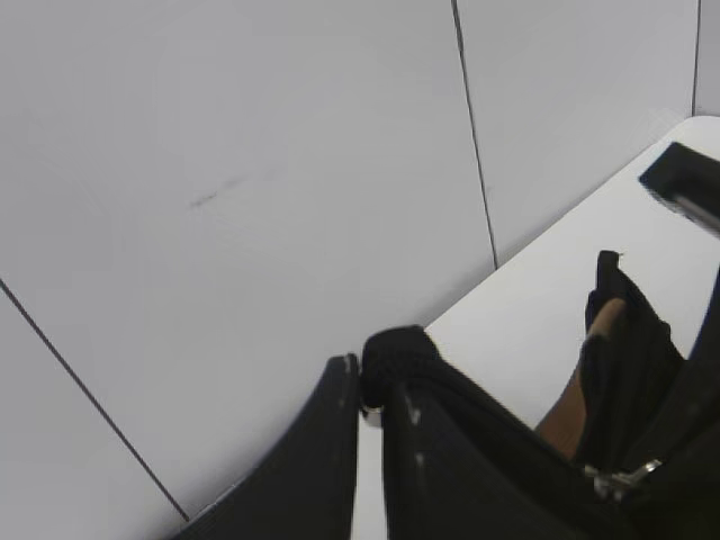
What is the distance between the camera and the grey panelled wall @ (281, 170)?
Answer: Around 39.7 centimeters
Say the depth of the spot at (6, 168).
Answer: Around 29.7 centimeters
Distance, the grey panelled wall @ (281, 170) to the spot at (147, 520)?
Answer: Around 28.2 centimeters
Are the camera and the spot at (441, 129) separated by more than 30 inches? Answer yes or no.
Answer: No
